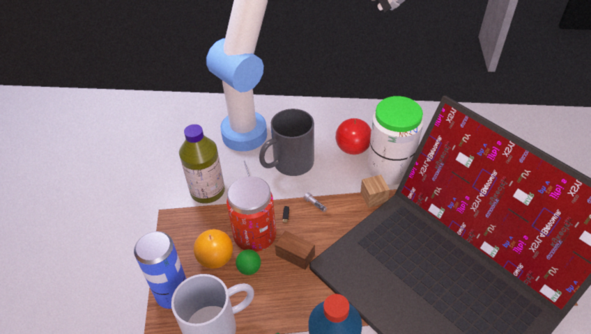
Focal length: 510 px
**Question:** So how much further back is pixel 431,219 than the can at 159,266, then?
A. 12 cm
B. 17 cm
C. 8 cm
**Answer:** B

**Question:** So how much further back is pixel 86,136 than the jar at 251,213, then?
A. 28 cm
B. 13 cm
C. 57 cm
**Answer:** A

**Question:** So how much further back is pixel 77,160 than the laptop at 469,237, then?
A. 18 cm
B. 37 cm
**Answer:** A

**Question:** So how much further back is pixel 308,136 than pixel 578,280, then?
A. 18 cm
B. 3 cm
C. 6 cm
D. 10 cm
**Answer:** A

**Question:** So how much further back is pixel 176,123 than pixel 240,207, then?
A. 15 cm
B. 59 cm
C. 117 cm
D. 30 cm
**Answer:** D

